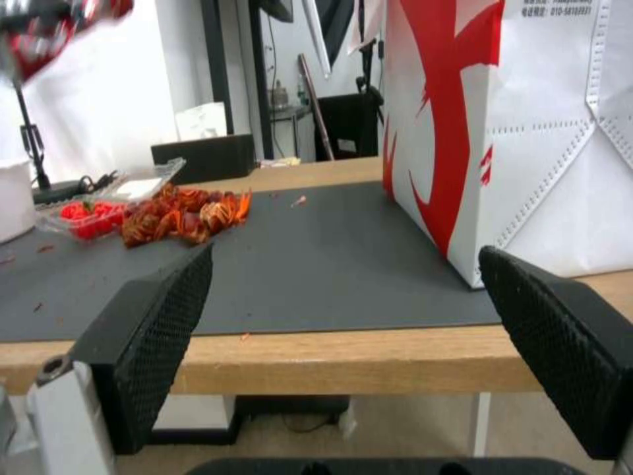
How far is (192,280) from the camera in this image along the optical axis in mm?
104

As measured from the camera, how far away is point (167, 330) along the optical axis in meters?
0.087

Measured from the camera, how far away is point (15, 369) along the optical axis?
24.7 cm

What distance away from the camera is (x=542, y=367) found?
8.8 centimetres

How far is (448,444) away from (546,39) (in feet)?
3.650

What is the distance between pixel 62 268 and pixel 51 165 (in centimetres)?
72.0

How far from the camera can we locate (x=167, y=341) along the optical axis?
8.7cm

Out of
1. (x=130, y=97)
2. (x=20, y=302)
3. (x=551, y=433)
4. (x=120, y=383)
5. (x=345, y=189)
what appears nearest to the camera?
(x=120, y=383)

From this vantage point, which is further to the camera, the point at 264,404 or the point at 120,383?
the point at 264,404

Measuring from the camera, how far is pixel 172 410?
46.12 inches

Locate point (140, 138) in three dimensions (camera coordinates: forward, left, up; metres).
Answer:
(0.839, 0.470, 0.195)

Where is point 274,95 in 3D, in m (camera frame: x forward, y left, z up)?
(1.869, 0.253, 0.621)

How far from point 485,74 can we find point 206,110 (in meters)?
0.718

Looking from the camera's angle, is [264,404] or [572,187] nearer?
[572,187]

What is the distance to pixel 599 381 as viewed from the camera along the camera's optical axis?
6.9 centimetres

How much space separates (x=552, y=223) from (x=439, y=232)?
0.087 m

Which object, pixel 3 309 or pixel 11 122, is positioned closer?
pixel 3 309

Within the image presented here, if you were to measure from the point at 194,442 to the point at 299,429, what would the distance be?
0.387 meters

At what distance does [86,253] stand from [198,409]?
851 mm

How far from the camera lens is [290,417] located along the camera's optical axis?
3.994 feet

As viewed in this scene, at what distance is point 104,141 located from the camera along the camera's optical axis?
895mm

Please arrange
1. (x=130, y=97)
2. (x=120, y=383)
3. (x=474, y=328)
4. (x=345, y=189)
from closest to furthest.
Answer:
1. (x=120, y=383)
2. (x=474, y=328)
3. (x=345, y=189)
4. (x=130, y=97)

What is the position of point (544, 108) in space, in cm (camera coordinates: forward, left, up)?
(22.4, -16.0, 6.8)
